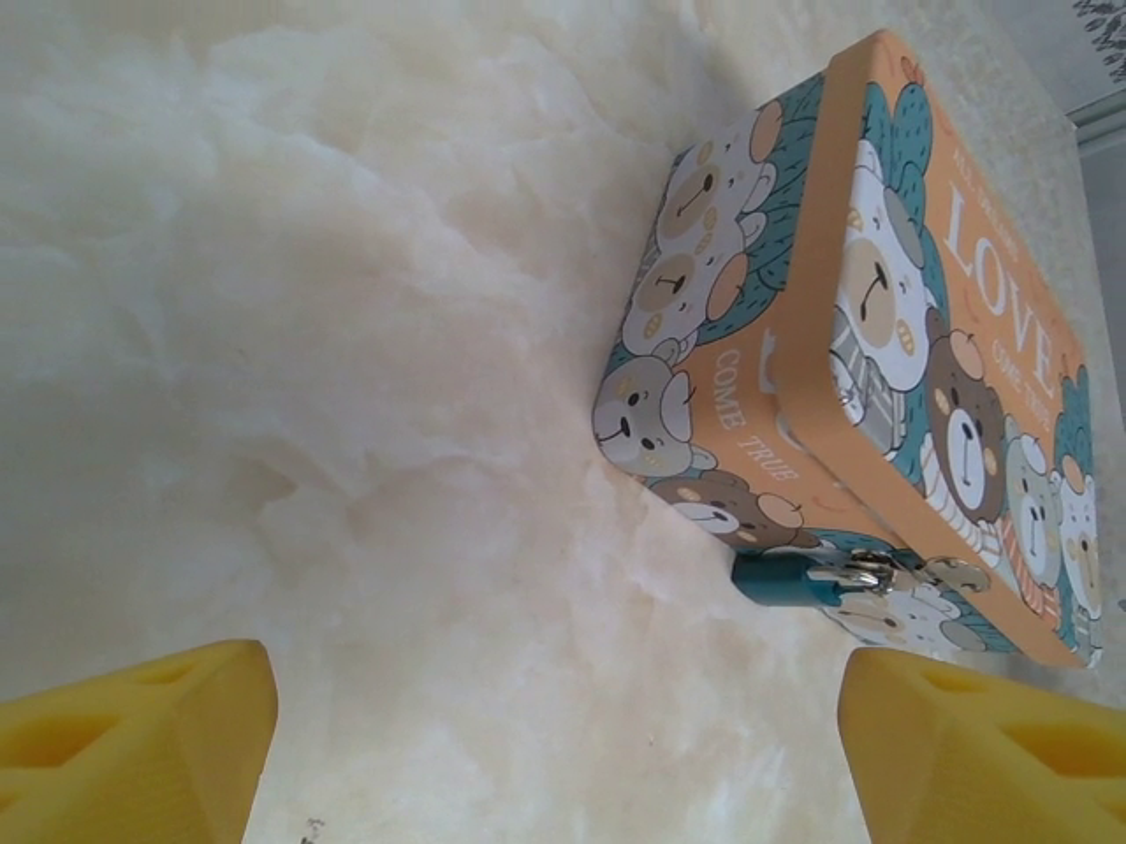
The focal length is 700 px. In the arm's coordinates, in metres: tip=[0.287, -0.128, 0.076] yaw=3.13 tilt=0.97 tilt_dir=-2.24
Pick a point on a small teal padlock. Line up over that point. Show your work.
Small teal padlock: pixel (789, 579)
Spot straight below the gripper: (351, 656)
Gap right in the picture: about 0.127 m
Gap up in the picture: about 0.018 m
Picture right, in the arm's axes = (cos(yaw), sin(yaw)) = (cos(3.13), sin(3.13)) = (-1.000, 0.012)
Picture up, in the arm's axes = (-sin(yaw), cos(yaw)) = (-0.012, -1.000)
Move = gap right * picture right + gap up * picture up = 0.127 * (-1.000, 0.012) + 0.018 * (-0.012, -1.000) = (-0.127, -0.016) m
Goal = tip + move = (0.287, -0.128) + (-0.127, -0.016) = (0.160, -0.144) m
Distance to move = sqrt((-0.127)^2 + (-0.016)^2) = 0.128 m
Lined up already (within 0.02 m)? 0.128 >= 0.02, so no
